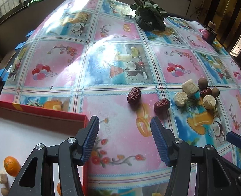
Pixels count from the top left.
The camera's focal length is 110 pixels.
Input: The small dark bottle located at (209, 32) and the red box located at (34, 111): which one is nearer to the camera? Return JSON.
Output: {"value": "red box"}
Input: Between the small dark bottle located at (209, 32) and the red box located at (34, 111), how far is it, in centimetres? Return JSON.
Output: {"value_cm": 58.6}
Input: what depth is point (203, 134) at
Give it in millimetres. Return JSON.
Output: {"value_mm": 152}
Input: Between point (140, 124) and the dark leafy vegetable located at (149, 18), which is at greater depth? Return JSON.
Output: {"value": "dark leafy vegetable located at (149, 18)"}
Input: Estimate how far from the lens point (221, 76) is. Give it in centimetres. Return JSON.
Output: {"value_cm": 22.4}
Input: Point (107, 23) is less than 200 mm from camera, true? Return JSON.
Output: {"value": false}
